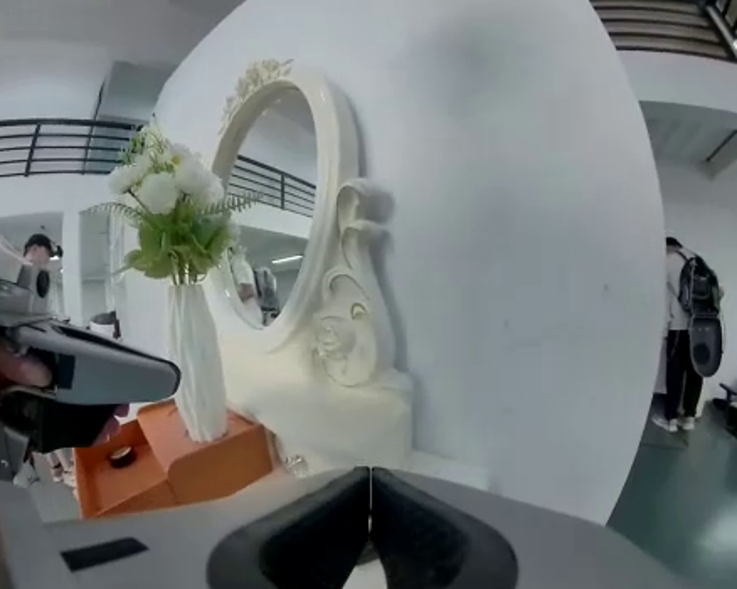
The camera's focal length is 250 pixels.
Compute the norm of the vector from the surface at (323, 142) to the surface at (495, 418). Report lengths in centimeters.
Approximately 49.2 centimeters.
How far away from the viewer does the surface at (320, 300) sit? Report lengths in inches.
Approximately 16.4 inches.
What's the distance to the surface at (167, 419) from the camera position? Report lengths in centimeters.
Approximately 32.7 centimeters.
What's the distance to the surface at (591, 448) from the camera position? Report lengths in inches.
Approximately 8.4 inches.
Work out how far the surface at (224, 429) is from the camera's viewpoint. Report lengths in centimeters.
Approximately 29.0 centimeters.
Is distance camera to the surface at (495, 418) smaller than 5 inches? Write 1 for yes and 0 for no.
0
